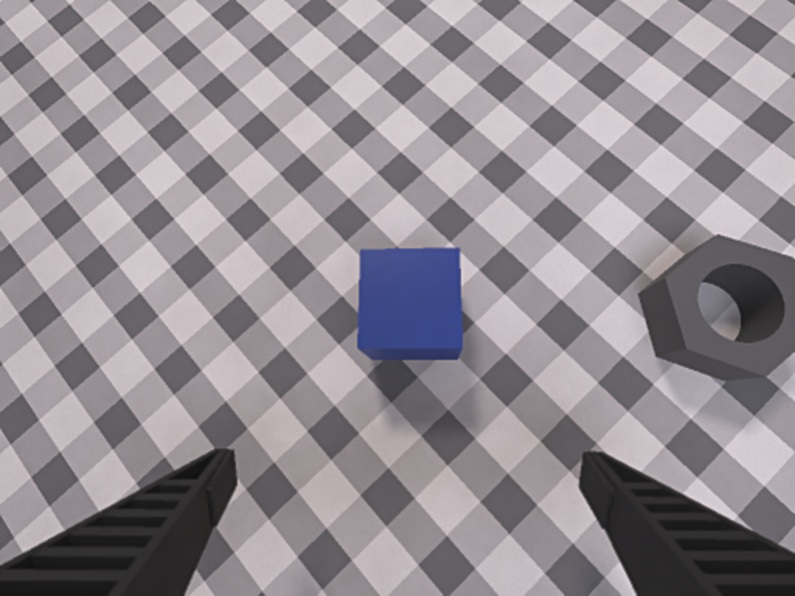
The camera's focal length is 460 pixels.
What planar nudge makes the fingers point straight at the nut? Answer in a sentence.
To face the nut head-on, the hand should translate 11.2 cm to the right and 2.9 cm up.
whats the distance gripper tips -> the block
Answer in a sentence.
From the fingertips, the distance to the block comes to 4.6 cm.
Give the along-axis distance from the fingertip plane to the nut. Answer in a sentence.
Along the gripper's pointing direction, the nut lies ahead of the fingertips by 4.7 cm.
